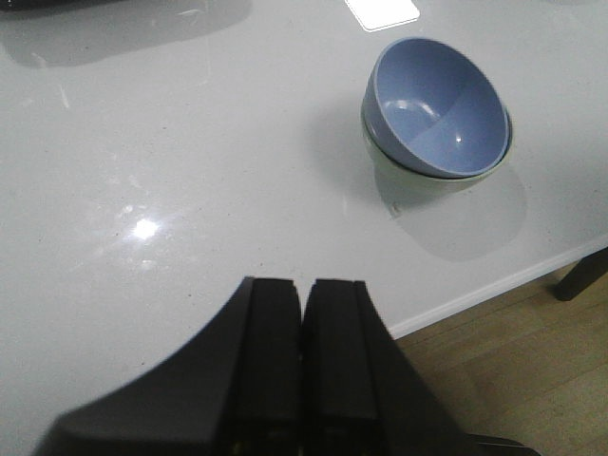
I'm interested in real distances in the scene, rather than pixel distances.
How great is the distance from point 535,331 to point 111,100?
1087 mm

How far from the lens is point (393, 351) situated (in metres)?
0.086

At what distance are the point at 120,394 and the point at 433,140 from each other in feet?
1.360

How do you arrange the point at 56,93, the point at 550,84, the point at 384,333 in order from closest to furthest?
the point at 384,333 → the point at 56,93 → the point at 550,84

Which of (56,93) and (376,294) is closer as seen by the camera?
(376,294)

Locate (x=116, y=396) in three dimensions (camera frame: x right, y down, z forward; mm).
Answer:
(-27, 27, 68)

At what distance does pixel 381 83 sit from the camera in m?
0.418

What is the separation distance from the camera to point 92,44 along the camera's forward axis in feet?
1.697

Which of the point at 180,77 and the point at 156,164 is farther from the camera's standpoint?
the point at 180,77

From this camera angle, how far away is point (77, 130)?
0.454 m

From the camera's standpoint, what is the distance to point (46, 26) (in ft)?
1.740

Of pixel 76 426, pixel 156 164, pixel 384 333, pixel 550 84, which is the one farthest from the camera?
pixel 550 84

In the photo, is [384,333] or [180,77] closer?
[384,333]

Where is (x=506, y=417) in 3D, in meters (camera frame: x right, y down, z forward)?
(0.447, 0.466, 1.039)

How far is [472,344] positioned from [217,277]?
917 millimetres

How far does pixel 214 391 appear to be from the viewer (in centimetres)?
6.9

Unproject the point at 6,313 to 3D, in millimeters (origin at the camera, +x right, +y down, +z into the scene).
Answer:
(-229, 82, 359)

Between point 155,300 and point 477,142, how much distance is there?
0.313 meters

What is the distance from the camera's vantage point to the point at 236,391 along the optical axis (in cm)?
7.4

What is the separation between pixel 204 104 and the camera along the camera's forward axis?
0.477 metres

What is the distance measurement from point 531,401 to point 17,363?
3.497 feet

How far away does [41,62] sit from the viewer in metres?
0.501

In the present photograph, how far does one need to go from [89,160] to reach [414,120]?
1.010ft
